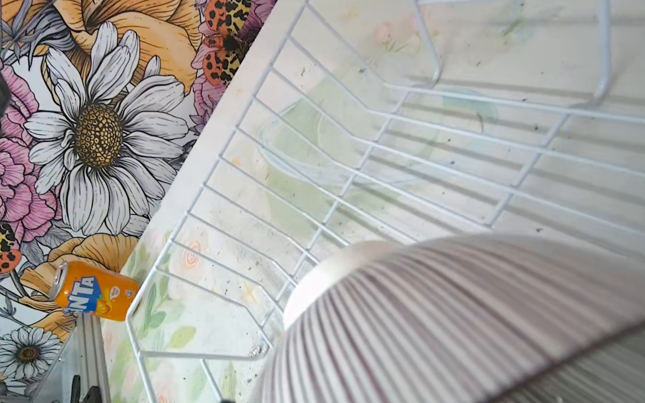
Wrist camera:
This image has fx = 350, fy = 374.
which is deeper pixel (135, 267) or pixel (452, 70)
pixel (135, 267)

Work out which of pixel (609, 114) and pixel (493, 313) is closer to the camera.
pixel (493, 313)

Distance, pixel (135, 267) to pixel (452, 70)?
approximately 517 millimeters

